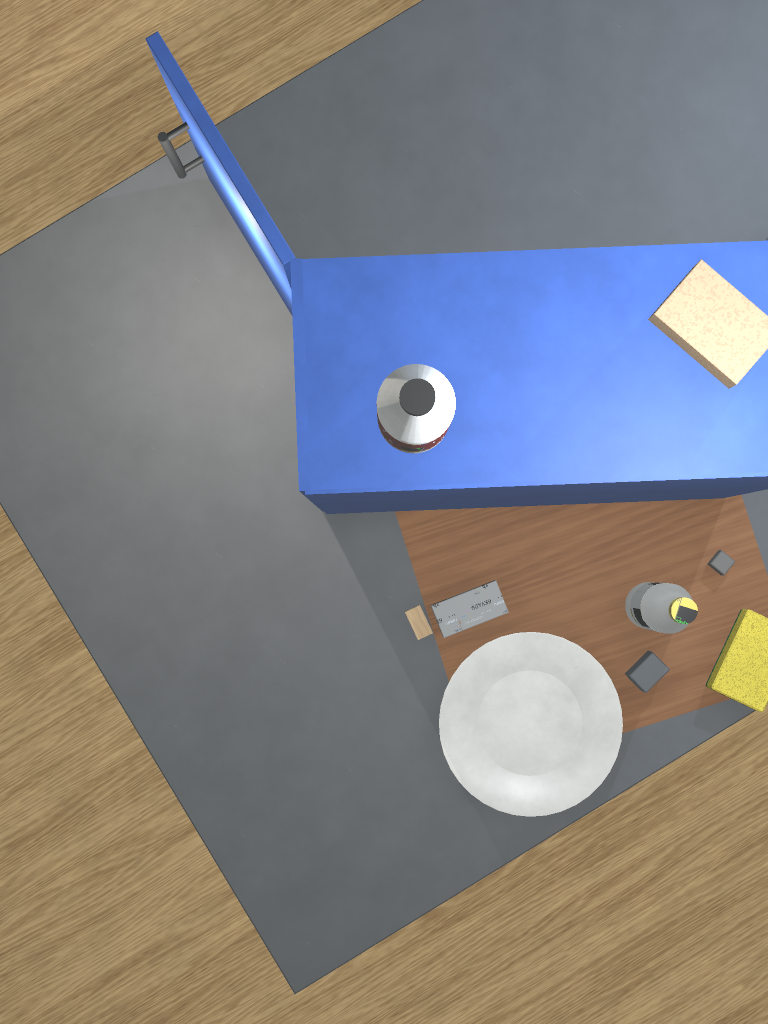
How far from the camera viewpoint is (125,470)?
192.9 centimetres

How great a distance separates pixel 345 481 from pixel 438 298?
0.193m

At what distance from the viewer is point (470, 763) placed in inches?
74.92

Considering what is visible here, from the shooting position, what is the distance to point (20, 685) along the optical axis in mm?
2655

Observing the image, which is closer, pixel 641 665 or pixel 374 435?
pixel 374 435

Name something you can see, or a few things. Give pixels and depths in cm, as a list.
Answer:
- plate [530,724]: 191.2 cm

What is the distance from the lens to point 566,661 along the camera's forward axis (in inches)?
75.10

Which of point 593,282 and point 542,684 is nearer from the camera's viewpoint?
point 593,282

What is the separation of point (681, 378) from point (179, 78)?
0.552m

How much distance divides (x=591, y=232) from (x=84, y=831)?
1.411m

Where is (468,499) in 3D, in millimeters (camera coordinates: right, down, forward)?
(93, -14, 1654)

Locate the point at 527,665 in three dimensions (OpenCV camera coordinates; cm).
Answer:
(18.3, 19.6, 191.2)

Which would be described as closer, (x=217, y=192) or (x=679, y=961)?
(x=217, y=192)

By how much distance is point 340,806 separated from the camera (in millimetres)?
1913

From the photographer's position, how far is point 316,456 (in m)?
1.404

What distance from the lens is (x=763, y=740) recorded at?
8.696 ft

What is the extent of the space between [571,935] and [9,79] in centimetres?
182.4

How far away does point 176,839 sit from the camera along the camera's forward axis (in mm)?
2645
